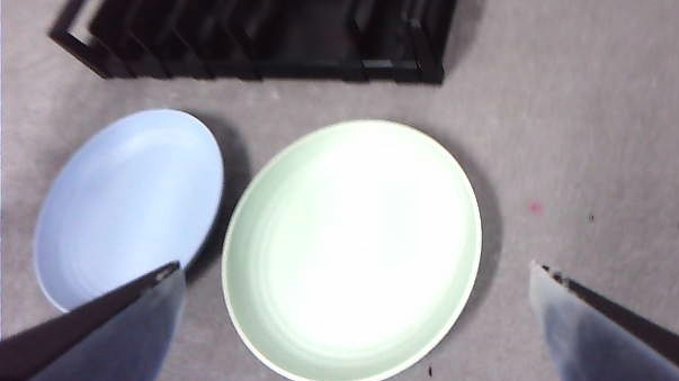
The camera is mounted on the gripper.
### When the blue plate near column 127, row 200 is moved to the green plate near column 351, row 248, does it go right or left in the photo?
right

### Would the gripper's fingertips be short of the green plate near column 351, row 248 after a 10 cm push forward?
yep

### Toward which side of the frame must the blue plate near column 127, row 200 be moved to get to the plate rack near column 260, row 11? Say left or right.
right

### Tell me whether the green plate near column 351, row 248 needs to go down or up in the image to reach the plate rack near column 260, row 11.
up

